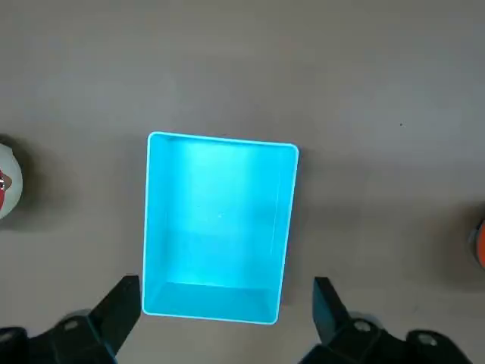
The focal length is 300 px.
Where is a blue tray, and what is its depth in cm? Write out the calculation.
Location: (220, 197)
Endpoints: (207, 319), (223, 138)
Size in the image = √((223 - 207)² + (319 - 138)²) = 182 px
Real size ≈ 33.6 cm
Depth = focal length · real size / size in the image = 300 · 33.6 / 182 = 55.4 cm
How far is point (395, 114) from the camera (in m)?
0.564
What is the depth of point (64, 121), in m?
0.562
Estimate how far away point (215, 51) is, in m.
0.542
